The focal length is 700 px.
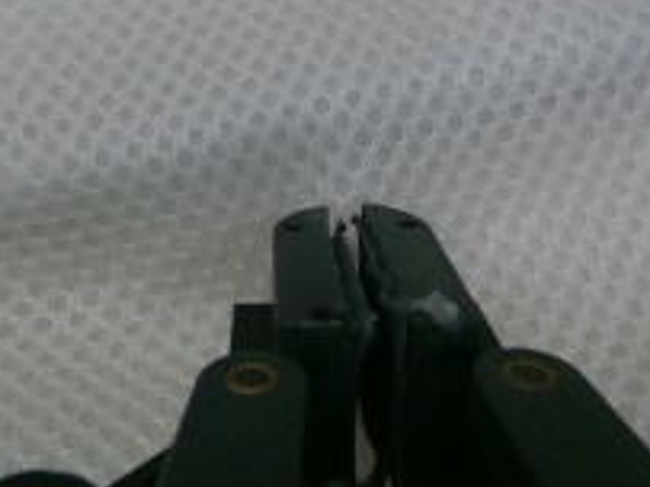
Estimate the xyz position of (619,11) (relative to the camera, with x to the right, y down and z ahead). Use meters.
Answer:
(0.064, -0.051, 0.152)

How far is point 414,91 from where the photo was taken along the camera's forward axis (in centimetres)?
14.2

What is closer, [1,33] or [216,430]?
[216,430]

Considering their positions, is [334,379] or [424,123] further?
[424,123]

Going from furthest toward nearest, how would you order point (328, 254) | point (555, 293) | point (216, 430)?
point (555, 293) > point (328, 254) > point (216, 430)

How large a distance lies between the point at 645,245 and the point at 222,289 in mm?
83

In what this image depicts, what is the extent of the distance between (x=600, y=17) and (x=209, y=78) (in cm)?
8.6

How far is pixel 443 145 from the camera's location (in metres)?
0.14

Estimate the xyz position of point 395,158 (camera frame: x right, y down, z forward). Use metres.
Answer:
(0.014, -0.017, 0.140)

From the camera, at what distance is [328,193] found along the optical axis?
139 millimetres

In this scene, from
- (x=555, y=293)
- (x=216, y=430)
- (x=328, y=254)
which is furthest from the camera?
(x=555, y=293)

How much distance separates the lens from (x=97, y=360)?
123 mm

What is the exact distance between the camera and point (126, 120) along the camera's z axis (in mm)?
141

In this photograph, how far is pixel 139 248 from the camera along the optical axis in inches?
5.32

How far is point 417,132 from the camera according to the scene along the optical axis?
0.14 metres

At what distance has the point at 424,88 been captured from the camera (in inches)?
5.59

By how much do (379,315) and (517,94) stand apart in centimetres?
7.8

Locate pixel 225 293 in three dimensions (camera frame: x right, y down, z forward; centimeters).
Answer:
(-1.9, 0.9, 13.3)

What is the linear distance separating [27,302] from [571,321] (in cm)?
10.0

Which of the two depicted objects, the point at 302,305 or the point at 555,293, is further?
the point at 555,293

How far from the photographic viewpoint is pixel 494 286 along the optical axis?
129 millimetres

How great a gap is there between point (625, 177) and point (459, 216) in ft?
0.12

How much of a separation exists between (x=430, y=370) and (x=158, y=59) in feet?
0.33
